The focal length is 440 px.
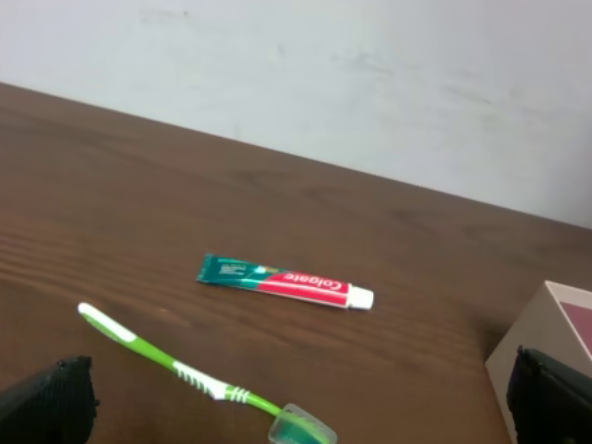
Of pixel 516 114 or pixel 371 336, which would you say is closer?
pixel 371 336

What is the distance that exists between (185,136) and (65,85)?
18.0 cm

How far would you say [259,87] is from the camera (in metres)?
0.575

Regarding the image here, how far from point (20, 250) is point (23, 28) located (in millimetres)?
367

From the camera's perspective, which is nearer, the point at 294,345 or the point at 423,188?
the point at 294,345

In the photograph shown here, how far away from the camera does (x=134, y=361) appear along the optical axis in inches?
11.10

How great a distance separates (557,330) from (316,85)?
0.408 m

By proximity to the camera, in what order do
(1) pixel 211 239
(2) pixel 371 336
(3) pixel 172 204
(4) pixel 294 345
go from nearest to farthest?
(4) pixel 294 345
(2) pixel 371 336
(1) pixel 211 239
(3) pixel 172 204

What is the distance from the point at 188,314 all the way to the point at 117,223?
128mm

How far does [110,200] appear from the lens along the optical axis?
0.425m

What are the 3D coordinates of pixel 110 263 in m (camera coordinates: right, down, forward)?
(-0.151, 0.034, 0.352)

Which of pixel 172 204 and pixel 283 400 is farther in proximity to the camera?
pixel 172 204

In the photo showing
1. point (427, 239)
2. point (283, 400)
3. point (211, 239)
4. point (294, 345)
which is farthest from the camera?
point (427, 239)

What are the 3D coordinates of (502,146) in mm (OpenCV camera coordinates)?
(285, -104, 600)

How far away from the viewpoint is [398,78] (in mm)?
559

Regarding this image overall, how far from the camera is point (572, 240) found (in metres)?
0.611

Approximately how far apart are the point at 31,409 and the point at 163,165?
17.99 inches

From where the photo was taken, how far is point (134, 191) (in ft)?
1.472

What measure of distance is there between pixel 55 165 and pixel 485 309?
0.460 m

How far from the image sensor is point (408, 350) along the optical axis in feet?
1.157

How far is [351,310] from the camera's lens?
1.234 ft

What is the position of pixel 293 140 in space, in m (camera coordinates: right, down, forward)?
(-0.004, -0.114, 0.611)

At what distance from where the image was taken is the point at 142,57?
0.562 m
